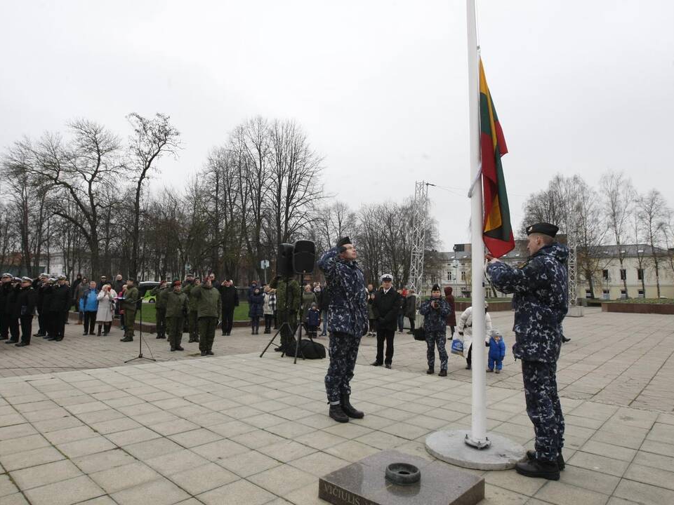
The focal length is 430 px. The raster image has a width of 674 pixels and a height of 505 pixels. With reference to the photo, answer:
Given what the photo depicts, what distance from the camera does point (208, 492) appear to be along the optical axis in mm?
3187

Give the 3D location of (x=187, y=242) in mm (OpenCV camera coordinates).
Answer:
(-11491, -781, 33160)

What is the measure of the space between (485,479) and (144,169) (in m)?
30.4

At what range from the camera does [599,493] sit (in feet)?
10.7

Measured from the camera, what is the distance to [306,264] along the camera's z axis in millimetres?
8713

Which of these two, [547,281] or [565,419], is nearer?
[547,281]

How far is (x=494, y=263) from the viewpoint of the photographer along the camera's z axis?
3.70m

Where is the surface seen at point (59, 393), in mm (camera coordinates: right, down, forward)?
(-3927, 2001, 6071)

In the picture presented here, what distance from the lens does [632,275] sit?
253ft

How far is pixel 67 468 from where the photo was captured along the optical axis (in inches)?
140

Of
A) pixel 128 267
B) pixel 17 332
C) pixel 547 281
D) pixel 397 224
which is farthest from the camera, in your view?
pixel 397 224

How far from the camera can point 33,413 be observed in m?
5.11

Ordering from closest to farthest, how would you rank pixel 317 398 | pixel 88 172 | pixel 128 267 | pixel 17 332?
pixel 317 398 < pixel 17 332 < pixel 88 172 < pixel 128 267

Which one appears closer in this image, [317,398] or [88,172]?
[317,398]

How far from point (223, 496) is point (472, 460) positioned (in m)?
2.09

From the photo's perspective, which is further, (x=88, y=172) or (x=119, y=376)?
(x=88, y=172)

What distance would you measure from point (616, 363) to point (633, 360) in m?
0.81

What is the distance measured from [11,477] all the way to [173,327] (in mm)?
8007

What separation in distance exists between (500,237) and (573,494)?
2.12m

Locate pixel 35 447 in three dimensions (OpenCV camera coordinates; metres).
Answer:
(-2.82, 1.83, 4.02)

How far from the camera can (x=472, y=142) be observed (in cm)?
425

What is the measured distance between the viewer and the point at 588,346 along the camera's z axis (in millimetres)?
13420

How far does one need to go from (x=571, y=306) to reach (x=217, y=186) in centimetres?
2906
